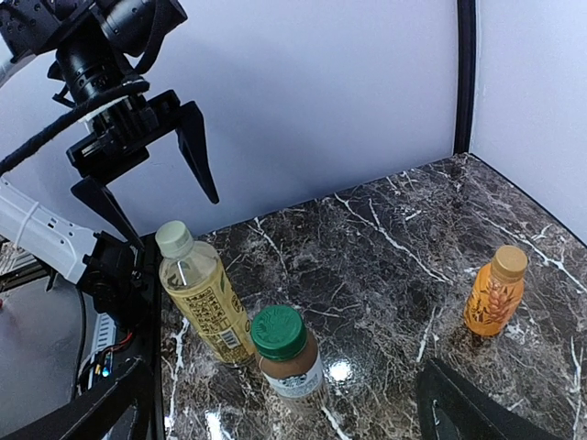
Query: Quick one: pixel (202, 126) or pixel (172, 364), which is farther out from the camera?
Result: Comparing how far pixel (172, 364) and pixel (202, 126) are from the camera, the farther is pixel (172, 364).
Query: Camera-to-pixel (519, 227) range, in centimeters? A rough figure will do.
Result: The distance between the lens and pixel (519, 227) is 44cm.
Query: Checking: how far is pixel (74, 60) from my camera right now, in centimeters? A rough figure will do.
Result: The image puts pixel (74, 60) at a depth of 20cm.
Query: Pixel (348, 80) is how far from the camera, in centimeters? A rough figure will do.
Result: The camera is separated from pixel (348, 80) by 53cm.
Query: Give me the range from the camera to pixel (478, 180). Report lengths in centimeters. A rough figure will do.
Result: Seen from the camera, pixel (478, 180) lies at a depth of 56cm.
